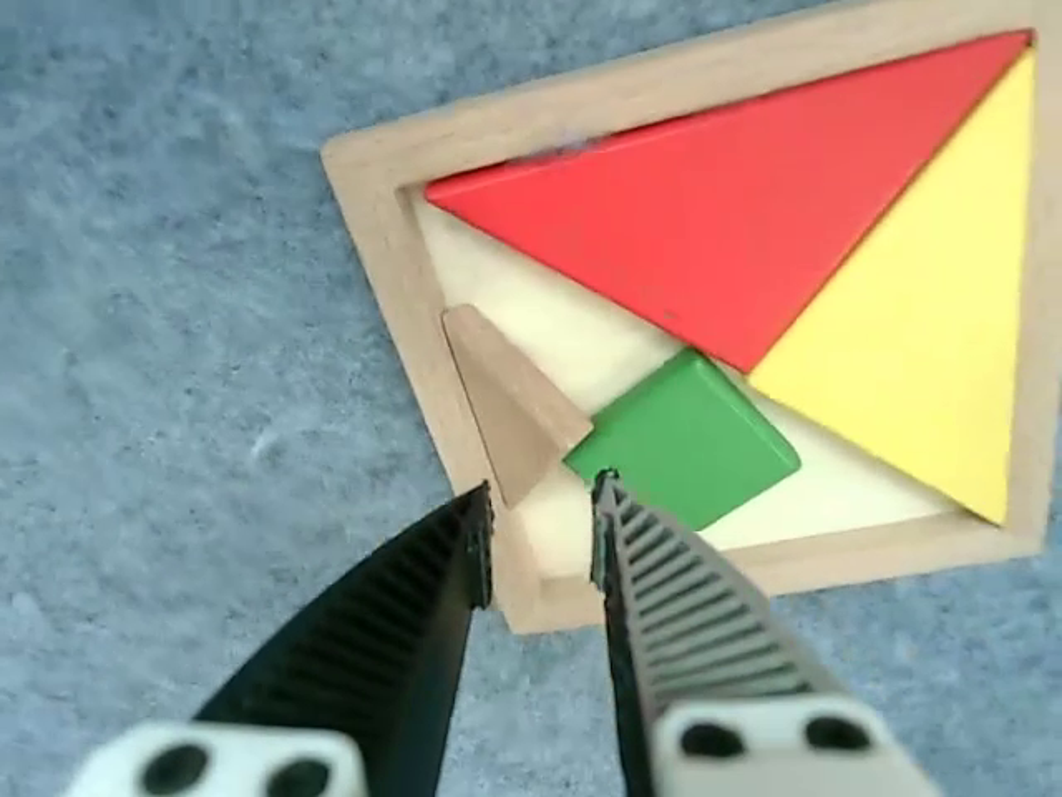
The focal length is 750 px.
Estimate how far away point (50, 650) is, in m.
0.208
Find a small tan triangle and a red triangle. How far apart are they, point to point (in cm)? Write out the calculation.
Small tan triangle: at (528, 422), depth ≈ 15.0 cm
Red triangle: at (709, 220), depth ≈ 12.7 cm
Offset across the image ≈ 4.6 cm
Depth offset = 15.0 - 12.7 = 2.3 cm
Straight-line distance = √(offset across the image² + depth offset²) = √(4.6² + 2.3²) = 5.1 cm
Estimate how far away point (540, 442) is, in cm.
15.1
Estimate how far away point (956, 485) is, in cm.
15.5
